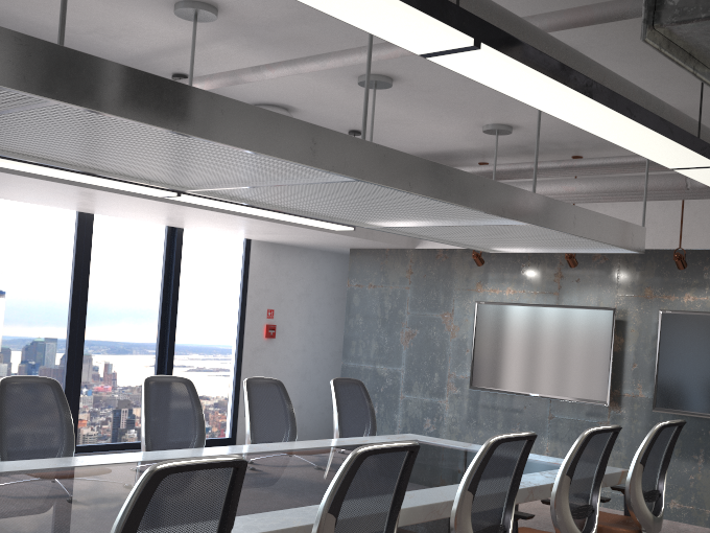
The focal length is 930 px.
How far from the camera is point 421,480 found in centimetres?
524

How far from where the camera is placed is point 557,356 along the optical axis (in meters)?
9.32

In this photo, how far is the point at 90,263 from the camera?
31.9 feet

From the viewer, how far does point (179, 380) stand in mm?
6326

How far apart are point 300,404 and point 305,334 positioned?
0.92 m

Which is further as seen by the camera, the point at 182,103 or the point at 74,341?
the point at 74,341

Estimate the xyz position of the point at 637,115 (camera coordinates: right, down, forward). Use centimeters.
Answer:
(110, -59, 364)

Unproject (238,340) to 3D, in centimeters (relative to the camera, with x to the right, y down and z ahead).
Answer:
(-142, 90, 1123)

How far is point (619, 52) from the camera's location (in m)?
5.63

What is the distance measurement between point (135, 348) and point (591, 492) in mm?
6238

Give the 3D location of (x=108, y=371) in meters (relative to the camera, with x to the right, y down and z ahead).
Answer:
(-2.66, 1.13, 9.92)

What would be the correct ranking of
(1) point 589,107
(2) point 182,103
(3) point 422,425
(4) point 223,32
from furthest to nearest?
(3) point 422,425
(4) point 223,32
(2) point 182,103
(1) point 589,107

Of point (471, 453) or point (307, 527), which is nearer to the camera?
point (307, 527)

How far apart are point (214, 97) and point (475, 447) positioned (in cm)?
403

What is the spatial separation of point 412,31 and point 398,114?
16.5 ft

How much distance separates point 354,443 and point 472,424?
368 centimetres

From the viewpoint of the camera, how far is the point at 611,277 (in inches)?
361

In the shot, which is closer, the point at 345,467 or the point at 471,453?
the point at 345,467

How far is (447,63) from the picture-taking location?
297 centimetres

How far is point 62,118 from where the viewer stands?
3.60 metres

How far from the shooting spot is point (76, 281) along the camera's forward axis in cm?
961

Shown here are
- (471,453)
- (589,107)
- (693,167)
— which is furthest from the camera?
(471,453)

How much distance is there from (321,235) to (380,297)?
4.56 ft
